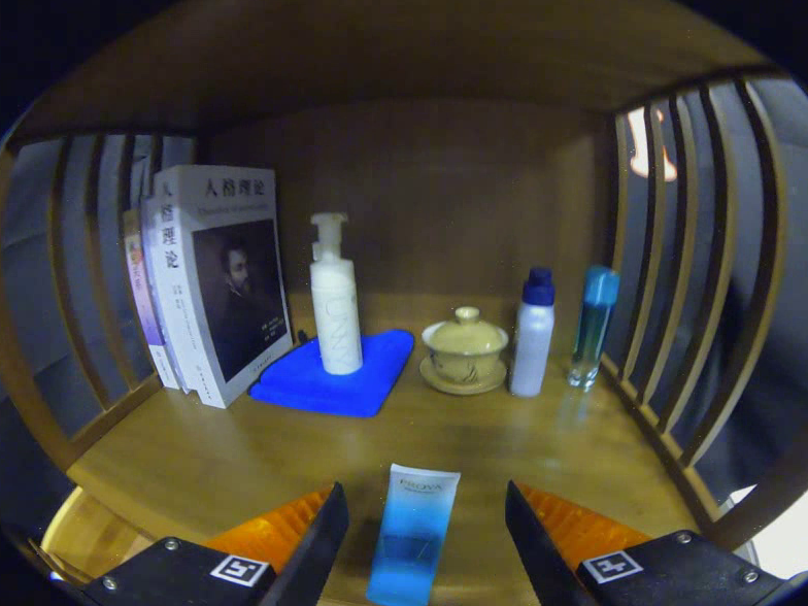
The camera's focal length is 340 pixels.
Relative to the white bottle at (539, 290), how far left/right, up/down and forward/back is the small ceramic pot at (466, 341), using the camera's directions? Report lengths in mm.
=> 60 millimeters left, 49 millimeters down, 25 millimeters forward
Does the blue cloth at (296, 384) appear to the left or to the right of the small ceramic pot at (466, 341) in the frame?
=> Left
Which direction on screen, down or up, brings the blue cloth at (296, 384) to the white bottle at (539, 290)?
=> Up
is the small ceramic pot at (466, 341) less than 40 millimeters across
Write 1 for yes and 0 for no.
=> 0
